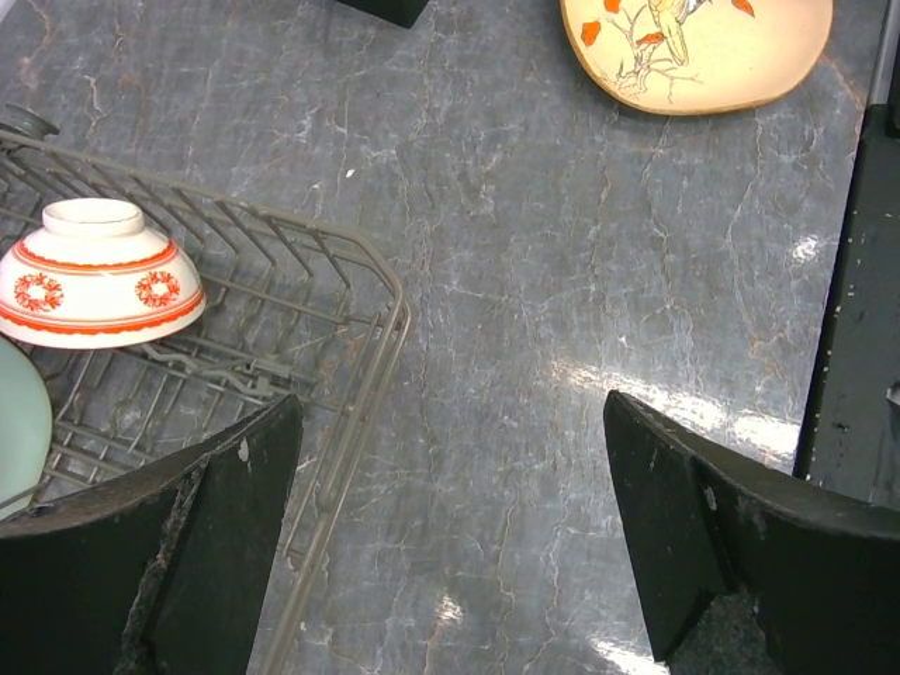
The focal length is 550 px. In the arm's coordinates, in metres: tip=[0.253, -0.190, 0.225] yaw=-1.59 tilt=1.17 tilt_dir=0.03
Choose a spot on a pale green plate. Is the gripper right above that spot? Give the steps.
Pale green plate: at (26, 415)
Spot straight below the gripper: (488, 463)
Error right in the picture ~ -0.286 m
Error up in the picture ~ 0.027 m
Picture right, in the arm's axes = (cos(yaw), sin(yaw)) = (cos(-1.59), sin(-1.59)) = (-0.019, -1.000)
Picture up, in the arm's axes = (-sin(yaw), cos(yaw)) = (1.000, -0.019)
Move = error right * picture right + error up * picture up = -0.286 * (-0.019, -1.000) + 0.027 * (1.000, -0.019) = (0.032, 0.285) m
New position = tip + move = (0.253, -0.190) + (0.032, 0.285) = (0.285, 0.095) m
Distance to move = sqrt(0.032**2 + 0.285**2) = 0.287 m
Lined up (within 0.02 m)? 0.287 >= 0.02, so no
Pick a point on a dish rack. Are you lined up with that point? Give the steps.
Dish rack: at (307, 317)
Spot straight below the gripper: (488, 463)
Error right in the picture ~ -0.125 m
Error up in the picture ~ 0.101 m
Picture right, in the arm's axes = (cos(yaw), sin(yaw)) = (cos(-1.59), sin(-1.59)) = (-0.019, -1.000)
Picture up, in the arm's axes = (-sin(yaw), cos(yaw)) = (1.000, -0.019)
Move = error right * picture right + error up * picture up = -0.125 * (-0.019, -1.000) + 0.101 * (1.000, -0.019) = (0.103, 0.123) m
New position = tip + move = (0.253, -0.190) + (0.103, 0.123) = (0.356, -0.067) m
Distance to move = sqrt(0.103**2 + 0.123**2) = 0.160 m
Lined up (within 0.02 m)? 0.160 >= 0.02, so no
